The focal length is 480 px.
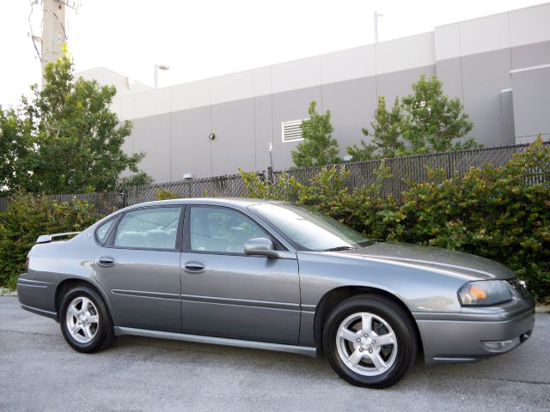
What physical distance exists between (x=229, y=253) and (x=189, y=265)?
0.38 m

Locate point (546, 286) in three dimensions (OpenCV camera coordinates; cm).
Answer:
(348, 103, 620)

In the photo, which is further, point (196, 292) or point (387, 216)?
point (387, 216)

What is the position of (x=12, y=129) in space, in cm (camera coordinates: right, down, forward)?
(-749, -219, 1376)

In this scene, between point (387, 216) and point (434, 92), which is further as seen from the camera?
point (434, 92)

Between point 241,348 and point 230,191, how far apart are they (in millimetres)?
4814

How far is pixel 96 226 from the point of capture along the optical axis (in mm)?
4957

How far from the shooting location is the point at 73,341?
4723 millimetres

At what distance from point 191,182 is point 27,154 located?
6.96m

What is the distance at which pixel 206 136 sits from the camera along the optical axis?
842 inches

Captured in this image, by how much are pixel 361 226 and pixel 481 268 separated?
12.2 feet

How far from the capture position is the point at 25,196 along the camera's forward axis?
11.0 meters

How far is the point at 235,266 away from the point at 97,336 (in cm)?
168

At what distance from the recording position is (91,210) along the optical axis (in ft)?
33.5

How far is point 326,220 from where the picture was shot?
4840 millimetres

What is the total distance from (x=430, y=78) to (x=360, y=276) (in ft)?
45.1

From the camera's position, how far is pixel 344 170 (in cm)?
781

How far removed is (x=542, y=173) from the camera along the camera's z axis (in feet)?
20.4

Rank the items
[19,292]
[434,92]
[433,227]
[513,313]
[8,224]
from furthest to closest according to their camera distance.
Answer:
[434,92]
[8,224]
[433,227]
[19,292]
[513,313]

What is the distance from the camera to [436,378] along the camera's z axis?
3684mm

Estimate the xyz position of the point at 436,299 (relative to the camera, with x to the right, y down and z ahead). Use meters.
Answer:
(1.11, 0.64, 3.32)

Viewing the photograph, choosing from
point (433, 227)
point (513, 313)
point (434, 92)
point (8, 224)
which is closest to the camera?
point (513, 313)
